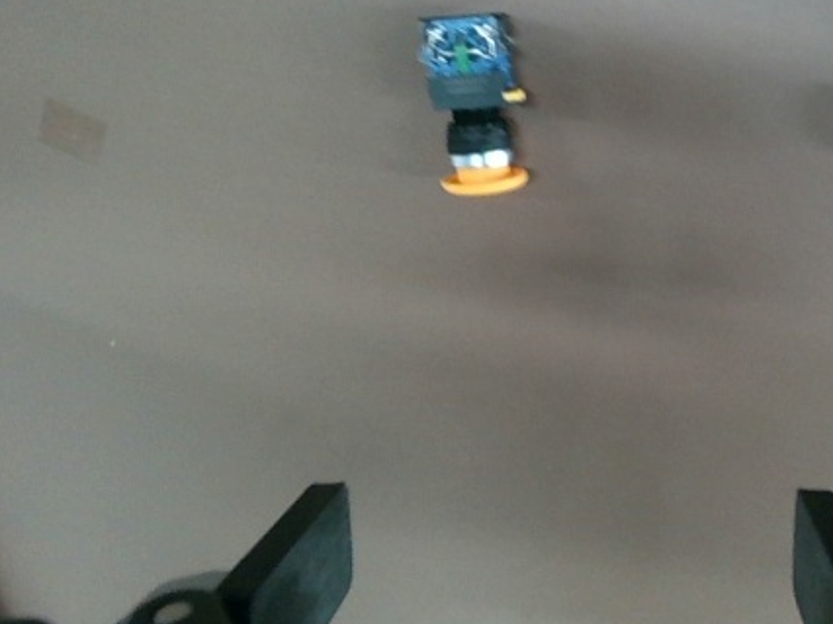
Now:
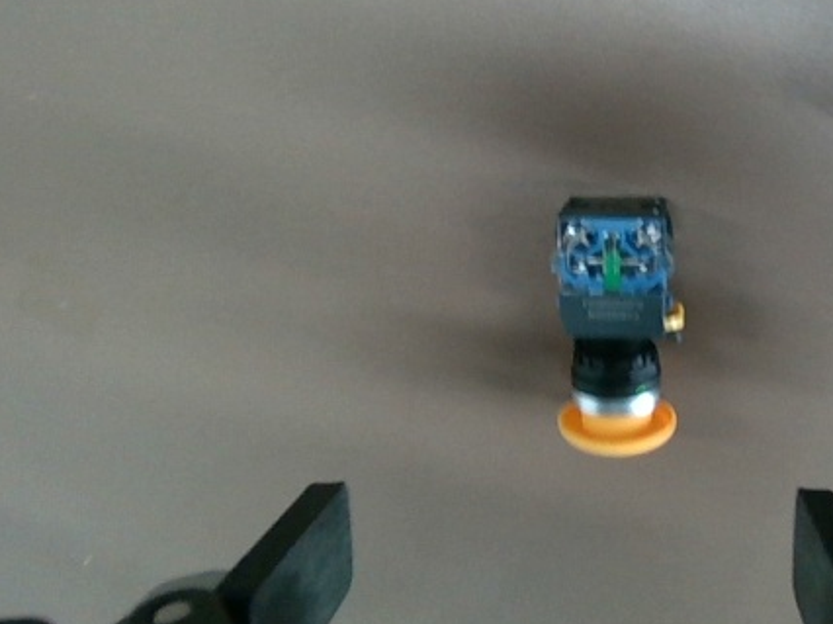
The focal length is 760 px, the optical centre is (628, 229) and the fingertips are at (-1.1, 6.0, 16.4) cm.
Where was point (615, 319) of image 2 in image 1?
[467, 93]
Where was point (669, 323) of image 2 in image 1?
[508, 96]
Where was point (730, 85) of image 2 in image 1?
out of view
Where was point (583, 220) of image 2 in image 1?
[437, 22]
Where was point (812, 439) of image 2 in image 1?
[637, 186]
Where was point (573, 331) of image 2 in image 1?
[440, 106]
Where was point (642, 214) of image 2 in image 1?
[479, 16]
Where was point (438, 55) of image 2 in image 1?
out of view
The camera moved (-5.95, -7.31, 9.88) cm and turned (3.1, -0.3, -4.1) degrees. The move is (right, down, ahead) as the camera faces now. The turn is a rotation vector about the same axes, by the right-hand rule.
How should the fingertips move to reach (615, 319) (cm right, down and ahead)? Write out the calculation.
Same point in image 1: (467, 93)
Lens distortion: small
Without the rotation = (467, 93) rotated by (-3.1, 0.3, 4.1) degrees = (481, 124)
Disparity in y = 124 - 319 = -195 px
Pixels from centre = 124 - 229 = -105 px
Depth = (focal length * move down - pixels from centre * move ahead) / disparity = (760 * (-7.31) - (-105) * 9.88) / (-195) = (-5555.6 - (-1037.4)) / (-195) = -4518.2 / (-195) = 23.2 cm
Right of the camera = (x - centre x) * depth / focal length = (615 - 628) * 23.2 / 760 = -0.4 cm
Down from the camera = (y - centre y) * depth / focal length = (319 - 229) * 23.2 / 760 = 2.7 cm
From the fingertips = (right, down, depth) - fingertips = (-0.4, 2.7, 23.2) - (-1.1, 6.0, 16.4) = (0.7, -3.3, 6.8) cm
Between the fingers? no
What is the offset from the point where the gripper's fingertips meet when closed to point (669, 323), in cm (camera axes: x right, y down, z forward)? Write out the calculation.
Same point in image 1: (508, 96)
Lens distortion: small
Without the rotation = (508, 96) rotated by (-3.1, 0.3, 4.1) degrees = (521, 130)
Disparity in y = 130 - 323 = -193 px
Pixels from centre = 130 - 229 = -99 px
Depth = (focal length * move down - pixels from centre * move ahead) / disparity = (760 * (-7.31) - (-99) * 9.88) / (-193) = (-5555.6 - (-978.12)) / (-193) = -4577.48 / (-193) = 23.7 cm
Right of the camera = (x - centre x) * depth / focal length = (669 - 628) * 23.7 / 760 = 1.3 cm
Down from the camera = (y - centre y) * depth / focal length = (323 - 229) * 23.7 / 760 = 2.9 cm
From the fingertips = (right, down, depth) - fingertips = (1.3, 2.9, 23.7) - (-1.1, 6.0, 16.4) = (2.4, -3.1, 7.3) cm
Between the fingers? no
